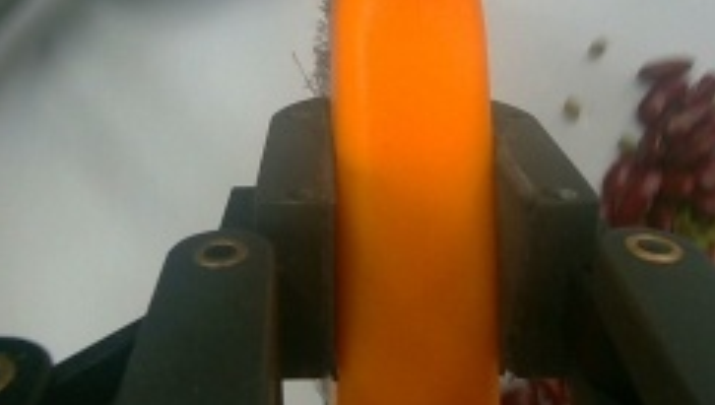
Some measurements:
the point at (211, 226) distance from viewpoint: 23 cm
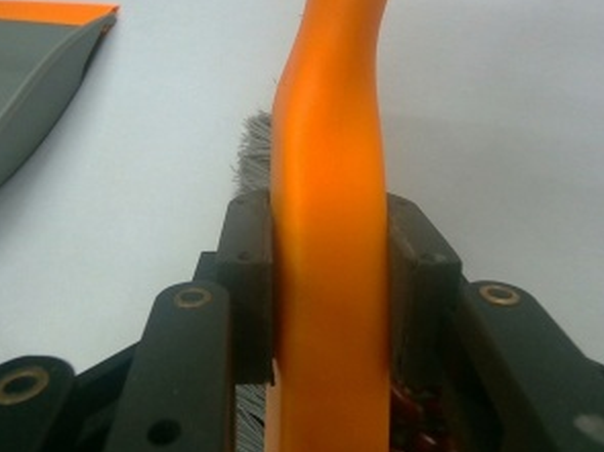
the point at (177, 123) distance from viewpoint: 18 cm
